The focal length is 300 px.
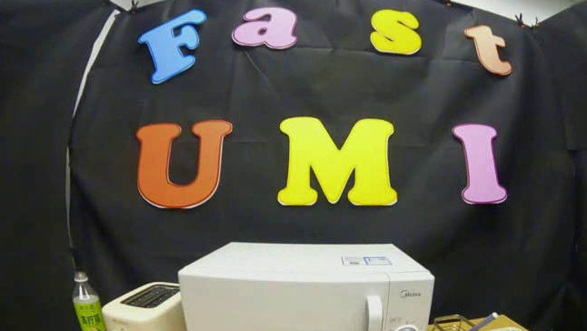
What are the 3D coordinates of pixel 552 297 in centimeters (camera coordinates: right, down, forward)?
(89.0, 46.0, 60.0)

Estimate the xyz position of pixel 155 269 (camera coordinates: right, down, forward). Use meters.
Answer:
(-0.410, 0.319, 0.728)

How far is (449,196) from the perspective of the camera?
731 mm

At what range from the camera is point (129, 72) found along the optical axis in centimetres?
85.9

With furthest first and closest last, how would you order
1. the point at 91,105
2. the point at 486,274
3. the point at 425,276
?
the point at 91,105
the point at 486,274
the point at 425,276

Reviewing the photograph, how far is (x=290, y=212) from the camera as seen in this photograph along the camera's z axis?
778mm

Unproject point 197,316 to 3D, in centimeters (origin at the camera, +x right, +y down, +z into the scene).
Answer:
(-15.4, 25.0, 36.8)

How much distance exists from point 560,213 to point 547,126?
0.345 metres

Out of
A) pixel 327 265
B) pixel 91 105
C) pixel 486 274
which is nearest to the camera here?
pixel 327 265

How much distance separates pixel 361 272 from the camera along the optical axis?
391 mm

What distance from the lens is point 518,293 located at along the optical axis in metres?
0.628

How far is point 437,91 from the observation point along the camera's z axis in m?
0.811

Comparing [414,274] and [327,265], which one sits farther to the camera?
[327,265]

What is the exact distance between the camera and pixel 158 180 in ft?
2.569

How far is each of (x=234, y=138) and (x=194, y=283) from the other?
530 millimetres

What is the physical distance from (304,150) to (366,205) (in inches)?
9.52

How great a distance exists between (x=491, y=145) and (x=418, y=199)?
1.048 feet

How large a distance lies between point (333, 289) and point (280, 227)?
16.55 inches

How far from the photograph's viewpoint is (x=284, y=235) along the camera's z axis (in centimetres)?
76.3

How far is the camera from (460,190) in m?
0.730

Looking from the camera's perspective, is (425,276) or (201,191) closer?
(425,276)

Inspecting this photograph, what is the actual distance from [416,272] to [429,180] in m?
0.449

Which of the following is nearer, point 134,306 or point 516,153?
point 134,306
